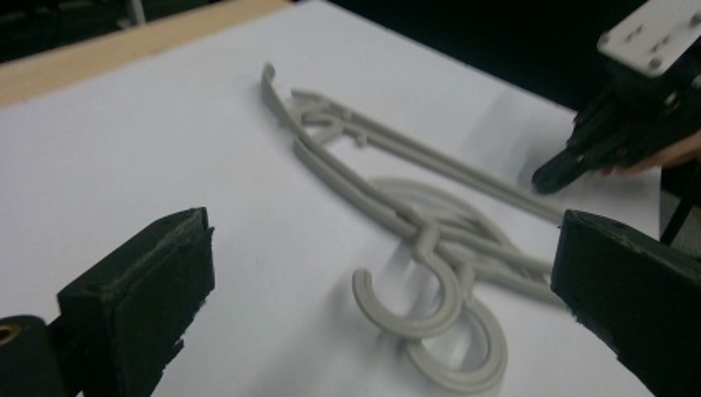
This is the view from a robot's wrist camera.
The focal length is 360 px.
Q: How far into the scene is the spot at (96, 60), counting from the camera? Tell me briefly.
A: That's 38.6 cm.
Q: How far into the scene is the spot at (66, 164), counting from the camera? Tell me briefly.
A: That's 26.2 cm.
Q: How far into the scene is the spot at (23, 106), counting from the camera? Tell me briefly.
A: That's 29.3 cm.
Q: How far into the scene is the spot at (209, 285), counting from the camera? Tell me briefly.
A: That's 8.9 cm.
Q: How far into the scene is the spot at (192, 179), counting from the camera? Tell me briefly.
A: That's 27.3 cm.
Q: How far into the scene is the spot at (48, 156), counting from the camera? Tell me briefly.
A: That's 26.5 cm.
